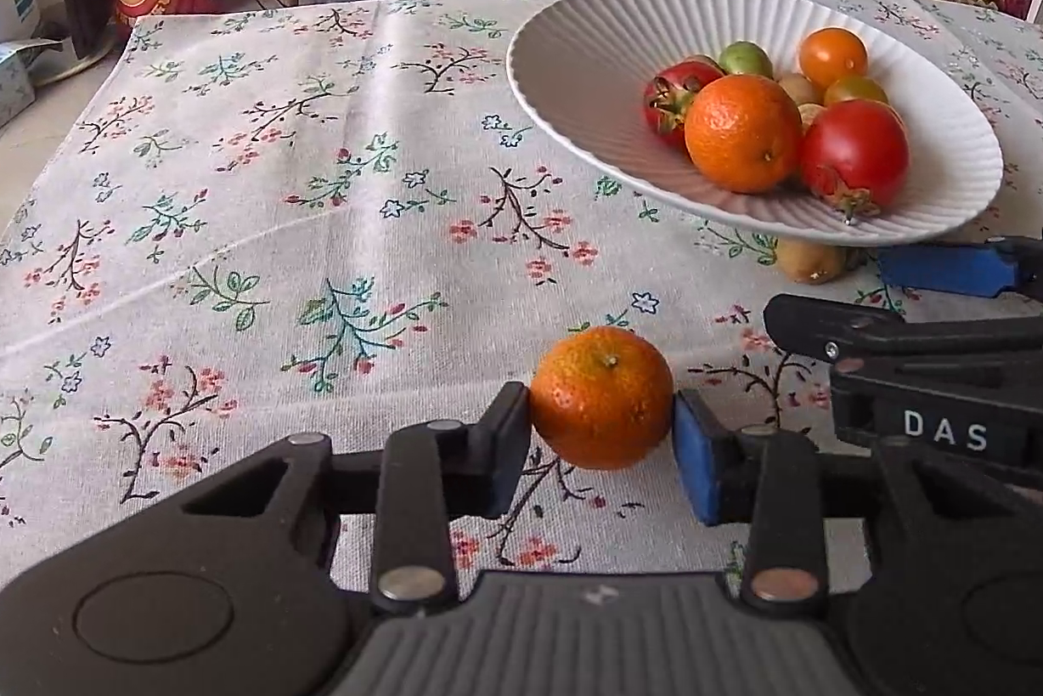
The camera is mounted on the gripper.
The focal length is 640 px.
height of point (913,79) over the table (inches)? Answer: Approximately 1.3 inches
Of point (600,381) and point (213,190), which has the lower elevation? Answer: Point (213,190)
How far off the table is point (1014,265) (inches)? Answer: Approximately 1.7 inches
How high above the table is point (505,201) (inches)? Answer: Approximately 0.0 inches
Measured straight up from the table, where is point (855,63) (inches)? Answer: Approximately 1.6 inches
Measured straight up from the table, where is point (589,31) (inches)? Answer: Approximately 1.2 inches
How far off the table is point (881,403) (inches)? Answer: Approximately 2.1 inches
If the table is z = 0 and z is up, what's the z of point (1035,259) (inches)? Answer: Approximately 1.9 inches
